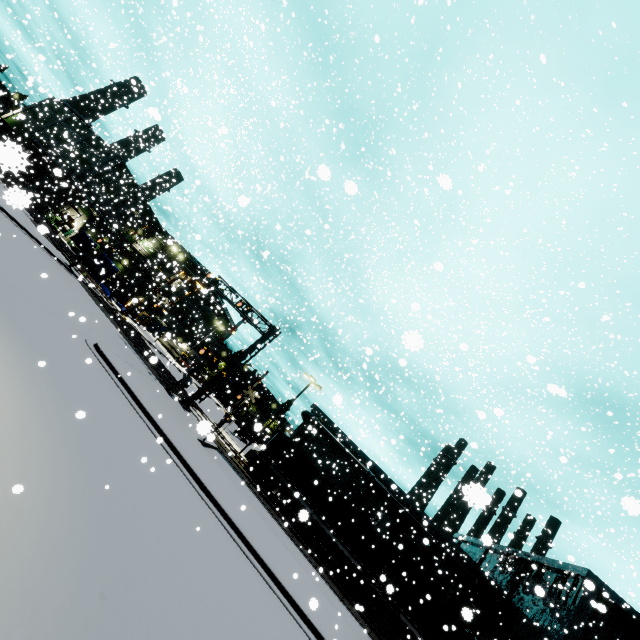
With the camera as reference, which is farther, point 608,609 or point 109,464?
point 608,609

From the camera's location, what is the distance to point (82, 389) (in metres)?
9.86

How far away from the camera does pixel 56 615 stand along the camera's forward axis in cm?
374

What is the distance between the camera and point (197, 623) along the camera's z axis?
19.2 feet

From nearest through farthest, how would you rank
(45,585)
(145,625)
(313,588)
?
(45,585)
(145,625)
(313,588)

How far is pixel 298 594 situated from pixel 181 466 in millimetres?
6331

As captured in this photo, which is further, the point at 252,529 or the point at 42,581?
the point at 252,529

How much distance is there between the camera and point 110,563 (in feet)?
16.9

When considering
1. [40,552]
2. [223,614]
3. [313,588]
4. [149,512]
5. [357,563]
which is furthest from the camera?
[357,563]

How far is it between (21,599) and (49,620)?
1.33 ft

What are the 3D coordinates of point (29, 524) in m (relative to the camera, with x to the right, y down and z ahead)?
(-3.97, 2.80, 4.38)

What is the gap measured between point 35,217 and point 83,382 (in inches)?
1515

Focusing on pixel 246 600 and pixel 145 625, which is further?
pixel 246 600

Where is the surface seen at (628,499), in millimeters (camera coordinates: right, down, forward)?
(3165, 1842, 3283)

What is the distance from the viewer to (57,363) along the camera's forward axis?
384 inches

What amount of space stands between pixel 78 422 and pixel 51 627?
211 inches

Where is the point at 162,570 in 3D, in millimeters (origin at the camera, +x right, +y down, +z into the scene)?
(-3045, 4844, 6188)

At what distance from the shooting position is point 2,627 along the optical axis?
10.4 ft

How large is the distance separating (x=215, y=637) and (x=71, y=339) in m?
11.9

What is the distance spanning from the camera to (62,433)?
22.7 feet

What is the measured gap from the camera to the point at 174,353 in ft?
198

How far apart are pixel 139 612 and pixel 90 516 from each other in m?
1.78

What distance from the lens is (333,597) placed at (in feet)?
57.8
